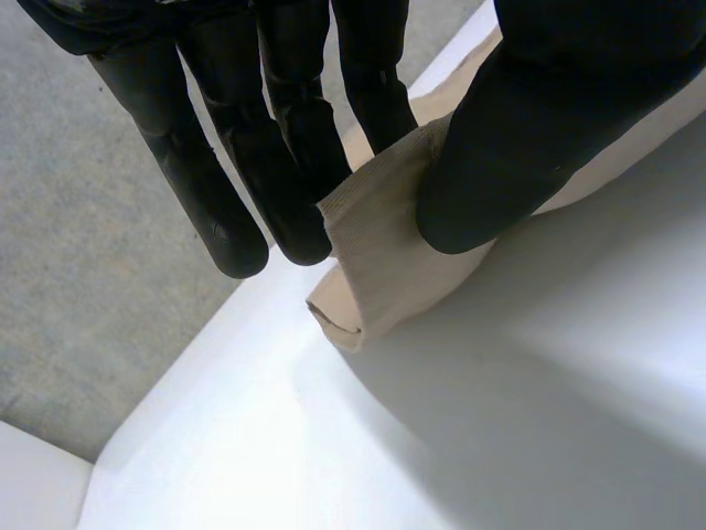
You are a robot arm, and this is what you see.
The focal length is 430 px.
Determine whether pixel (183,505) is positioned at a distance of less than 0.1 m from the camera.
No.
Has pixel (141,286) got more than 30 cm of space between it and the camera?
Yes.
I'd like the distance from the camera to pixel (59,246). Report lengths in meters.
Approximately 0.582 m.
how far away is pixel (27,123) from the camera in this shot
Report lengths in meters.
Around 0.545 m.
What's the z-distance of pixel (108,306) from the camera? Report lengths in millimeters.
It's about 619 mm away.
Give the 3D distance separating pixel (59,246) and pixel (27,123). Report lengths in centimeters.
Approximately 16.0 cm.
